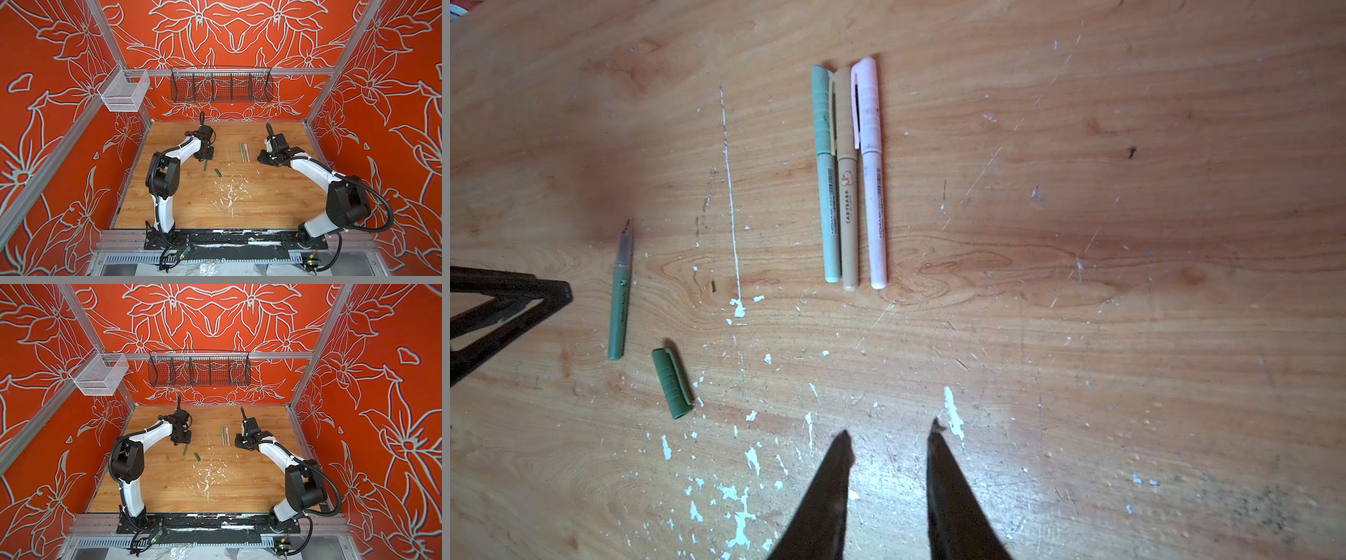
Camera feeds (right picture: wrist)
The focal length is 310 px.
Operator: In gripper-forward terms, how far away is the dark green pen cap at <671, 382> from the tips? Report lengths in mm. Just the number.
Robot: 132
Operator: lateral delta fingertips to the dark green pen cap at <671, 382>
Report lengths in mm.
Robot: left by 176
